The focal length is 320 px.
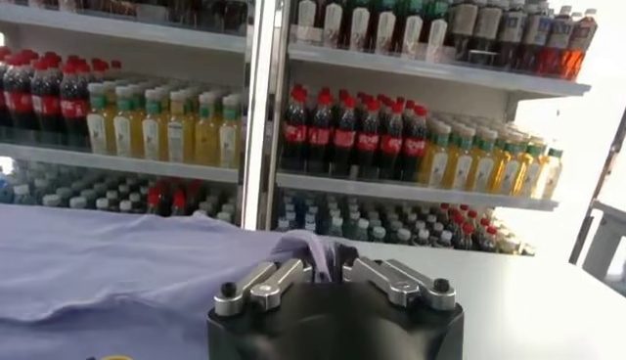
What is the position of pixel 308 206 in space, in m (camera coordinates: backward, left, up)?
(-1.139, 0.028, -0.090)

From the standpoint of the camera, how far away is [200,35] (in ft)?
2.749

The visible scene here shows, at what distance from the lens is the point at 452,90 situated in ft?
4.170

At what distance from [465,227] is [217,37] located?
0.932 meters

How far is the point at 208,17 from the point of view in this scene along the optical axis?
877 millimetres

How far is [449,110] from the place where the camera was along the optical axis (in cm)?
129.8

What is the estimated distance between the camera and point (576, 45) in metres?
0.927

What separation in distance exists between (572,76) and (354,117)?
26.49 inches

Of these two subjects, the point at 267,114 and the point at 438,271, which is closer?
the point at 438,271

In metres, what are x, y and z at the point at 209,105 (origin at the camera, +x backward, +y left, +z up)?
(-0.914, 0.305, 0.218)

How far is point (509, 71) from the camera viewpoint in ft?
3.082

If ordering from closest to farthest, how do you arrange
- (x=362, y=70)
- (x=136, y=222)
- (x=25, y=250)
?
(x=25, y=250) → (x=136, y=222) → (x=362, y=70)

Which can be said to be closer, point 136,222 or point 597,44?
point 136,222

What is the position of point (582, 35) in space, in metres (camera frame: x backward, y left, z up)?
(-0.917, -0.767, 0.420)

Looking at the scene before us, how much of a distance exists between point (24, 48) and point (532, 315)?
1659mm

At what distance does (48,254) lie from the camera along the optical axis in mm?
316

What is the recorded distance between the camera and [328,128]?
3.095ft

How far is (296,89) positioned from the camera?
3.100ft

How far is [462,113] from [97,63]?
1319 mm

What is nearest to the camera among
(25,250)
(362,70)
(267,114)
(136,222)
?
(25,250)

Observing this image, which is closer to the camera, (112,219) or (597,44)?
(112,219)

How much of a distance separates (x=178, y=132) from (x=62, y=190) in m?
0.457

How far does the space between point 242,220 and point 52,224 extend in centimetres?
51.8
